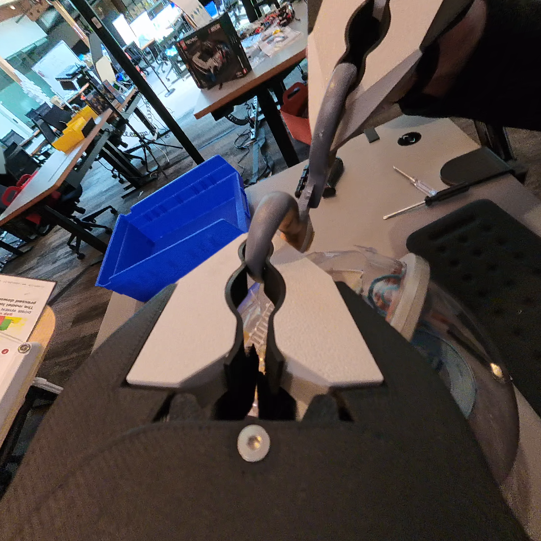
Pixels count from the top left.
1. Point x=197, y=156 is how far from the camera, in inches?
Roughly 56.6 in
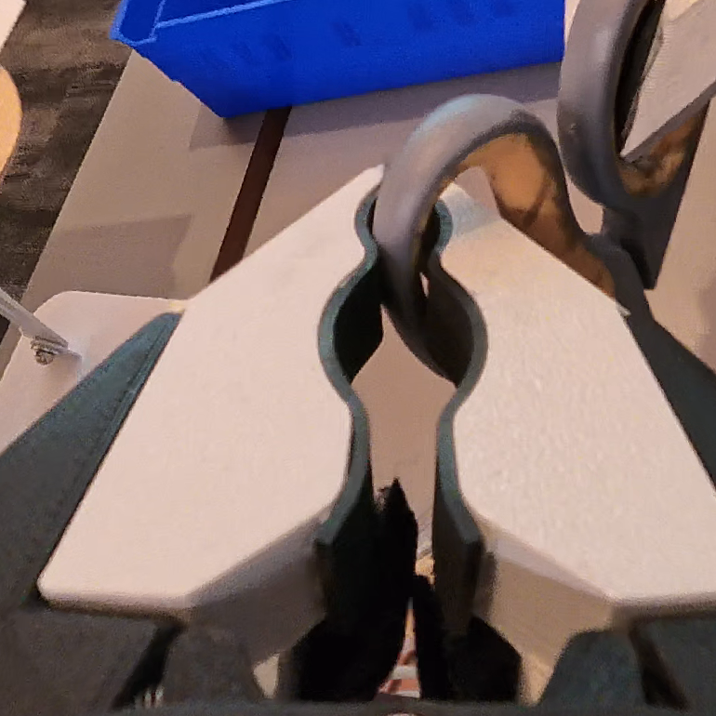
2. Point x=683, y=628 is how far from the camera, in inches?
Roughly 2.5 in
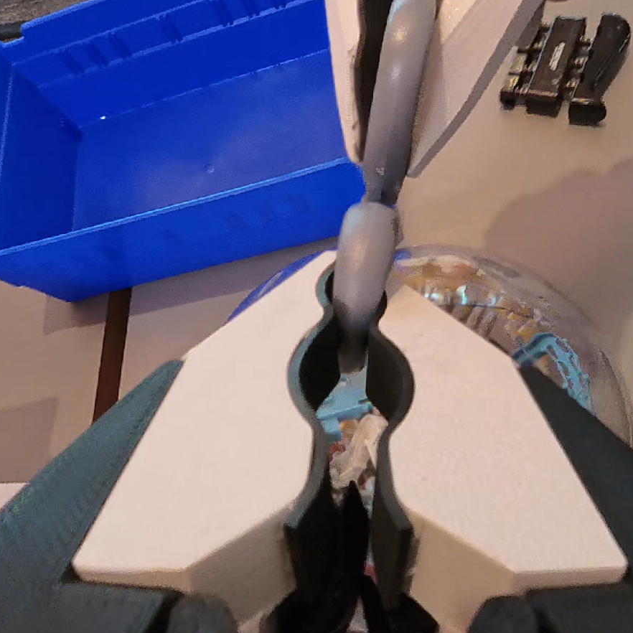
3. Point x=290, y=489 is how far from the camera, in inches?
Roughly 2.9 in
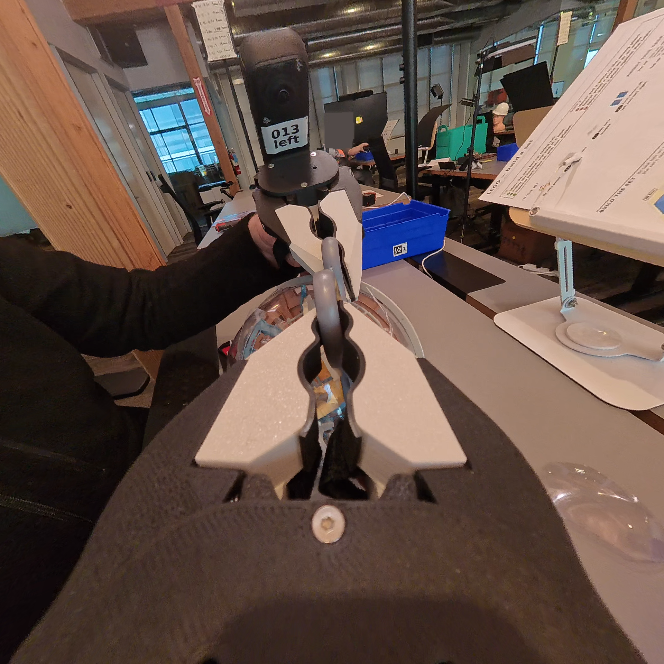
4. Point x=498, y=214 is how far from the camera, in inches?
Roughly 98.9 in
